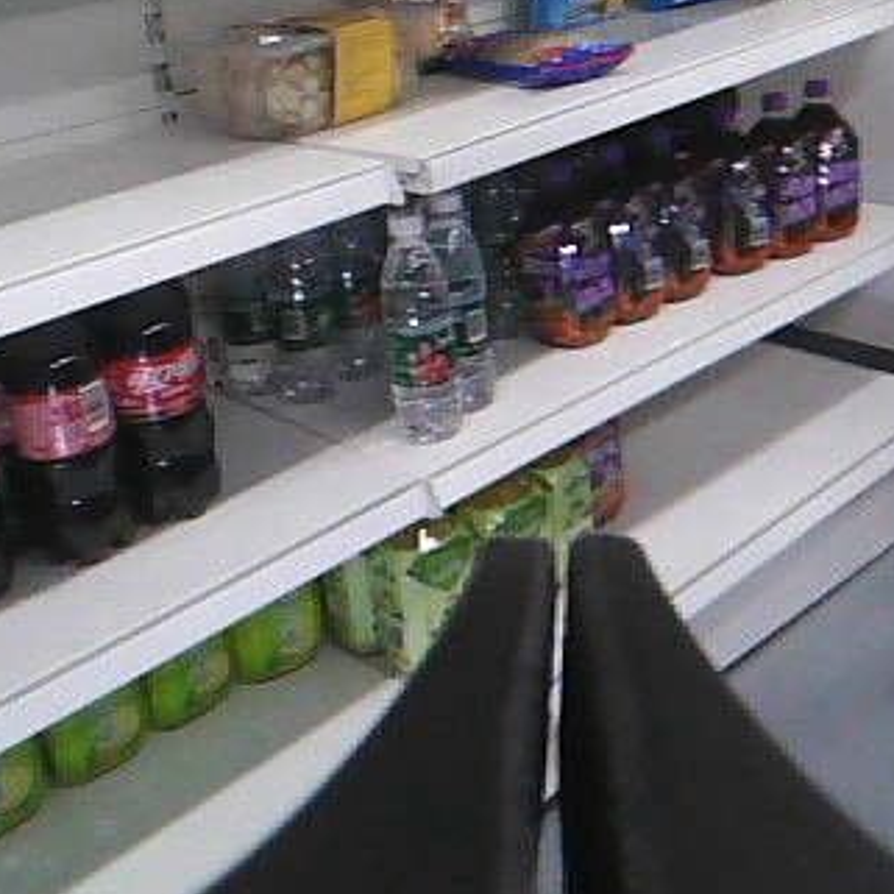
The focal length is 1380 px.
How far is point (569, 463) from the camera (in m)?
1.440
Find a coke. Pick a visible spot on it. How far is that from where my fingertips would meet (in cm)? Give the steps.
Where the fingertips would meet: pixel (559, 633), depth ≈ 12.0 cm
Coke: pixel (168, 474), depth ≈ 116.9 cm
Forward = object depth - fingertip depth = 116.9 - 12.0 = 104.9 cm
Right of the fingertips ≈ -32.9 cm
Down from the fingertips ≈ 12.7 cm
Distance = √(forward² + right² + down²) = √(104.9² + (-32.9)² + 12.7²) = 110.7 cm
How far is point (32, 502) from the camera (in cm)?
112.9
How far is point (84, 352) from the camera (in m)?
1.104
